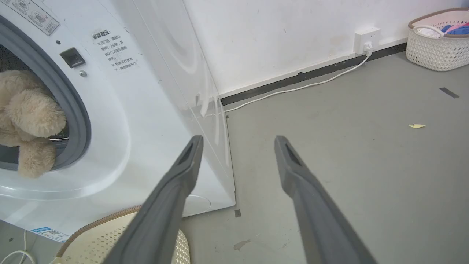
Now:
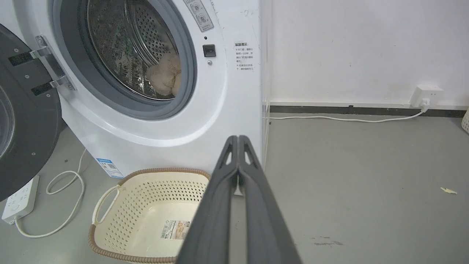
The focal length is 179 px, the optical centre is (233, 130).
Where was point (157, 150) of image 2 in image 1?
[88, 199]
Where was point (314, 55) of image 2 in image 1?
[245, 31]
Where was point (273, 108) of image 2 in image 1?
[225, 100]
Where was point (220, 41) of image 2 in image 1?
[76, 41]
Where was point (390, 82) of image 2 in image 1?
[329, 37]
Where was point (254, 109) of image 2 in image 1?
[169, 114]
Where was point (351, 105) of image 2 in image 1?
[300, 72]
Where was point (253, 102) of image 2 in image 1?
[163, 105]
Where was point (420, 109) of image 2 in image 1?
[365, 54]
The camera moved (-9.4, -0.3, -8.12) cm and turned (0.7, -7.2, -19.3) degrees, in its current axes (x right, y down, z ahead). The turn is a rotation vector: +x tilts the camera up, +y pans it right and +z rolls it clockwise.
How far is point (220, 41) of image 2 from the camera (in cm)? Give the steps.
In image 1: (76, 41)
Lens distortion: too large to triangulate
Depth by eye ≈ 31.7 cm
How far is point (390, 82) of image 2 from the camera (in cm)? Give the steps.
In image 1: (329, 37)
Lens distortion: too large to triangulate
Depth by eye ≈ 75.7 cm
